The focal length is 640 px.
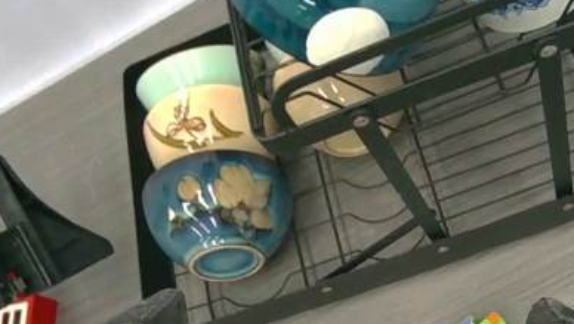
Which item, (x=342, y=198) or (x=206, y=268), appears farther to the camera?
(x=342, y=198)

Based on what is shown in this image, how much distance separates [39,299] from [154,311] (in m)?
0.56

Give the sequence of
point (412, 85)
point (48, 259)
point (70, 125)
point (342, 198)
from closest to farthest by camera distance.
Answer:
point (412, 85), point (48, 259), point (342, 198), point (70, 125)

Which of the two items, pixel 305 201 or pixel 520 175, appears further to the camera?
pixel 305 201

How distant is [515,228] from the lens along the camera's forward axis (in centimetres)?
46.7

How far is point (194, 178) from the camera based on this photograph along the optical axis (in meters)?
0.49

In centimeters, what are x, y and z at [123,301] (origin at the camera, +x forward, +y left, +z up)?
(63.1, 15.6, -13.5)

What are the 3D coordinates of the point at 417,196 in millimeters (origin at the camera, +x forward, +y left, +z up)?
(396, -83, -21)

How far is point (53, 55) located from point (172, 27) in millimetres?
156

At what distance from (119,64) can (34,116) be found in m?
0.12

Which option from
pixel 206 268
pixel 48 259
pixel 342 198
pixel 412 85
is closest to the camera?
pixel 412 85

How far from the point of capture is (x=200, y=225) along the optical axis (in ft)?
1.60

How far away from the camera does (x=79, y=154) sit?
0.74m

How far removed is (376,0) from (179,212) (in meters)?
0.25

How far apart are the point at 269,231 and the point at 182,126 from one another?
111 mm

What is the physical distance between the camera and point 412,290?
1.689 feet

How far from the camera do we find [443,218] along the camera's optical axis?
1.725 ft

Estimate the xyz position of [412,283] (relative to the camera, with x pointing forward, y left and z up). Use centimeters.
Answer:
(51.8, -10.4, -10.1)

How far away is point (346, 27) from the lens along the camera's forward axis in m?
0.31

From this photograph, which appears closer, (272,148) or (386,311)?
(272,148)

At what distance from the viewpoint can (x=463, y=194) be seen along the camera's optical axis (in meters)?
0.53

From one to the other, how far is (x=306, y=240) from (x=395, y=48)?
0.30 meters

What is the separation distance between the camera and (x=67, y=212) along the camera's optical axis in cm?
71.2
